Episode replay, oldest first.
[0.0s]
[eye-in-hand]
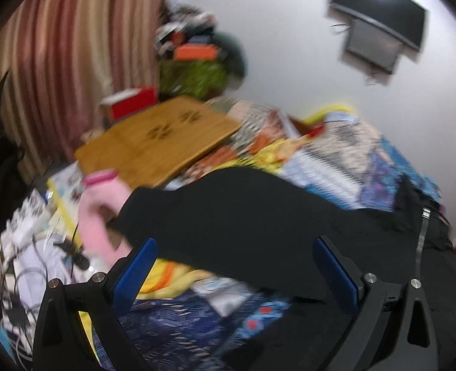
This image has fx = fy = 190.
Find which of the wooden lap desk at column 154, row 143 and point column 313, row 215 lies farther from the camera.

wooden lap desk at column 154, row 143

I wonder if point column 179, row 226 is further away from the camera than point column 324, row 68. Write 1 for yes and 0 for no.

0

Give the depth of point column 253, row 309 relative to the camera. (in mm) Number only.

223

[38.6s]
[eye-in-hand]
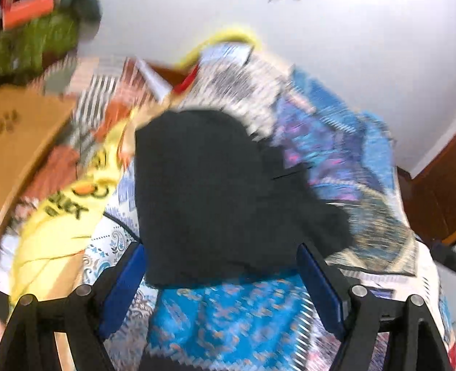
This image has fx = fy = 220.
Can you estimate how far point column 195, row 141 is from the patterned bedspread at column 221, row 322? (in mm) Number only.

245

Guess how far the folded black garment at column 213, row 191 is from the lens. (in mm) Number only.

265

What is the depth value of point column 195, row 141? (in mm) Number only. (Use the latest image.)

303

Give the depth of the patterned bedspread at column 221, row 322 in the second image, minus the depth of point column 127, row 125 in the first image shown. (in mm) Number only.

-301

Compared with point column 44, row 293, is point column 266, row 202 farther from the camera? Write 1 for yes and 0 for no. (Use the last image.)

1

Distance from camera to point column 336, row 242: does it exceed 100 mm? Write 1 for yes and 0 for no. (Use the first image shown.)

1

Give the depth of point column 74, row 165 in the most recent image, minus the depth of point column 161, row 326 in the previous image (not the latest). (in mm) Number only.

217

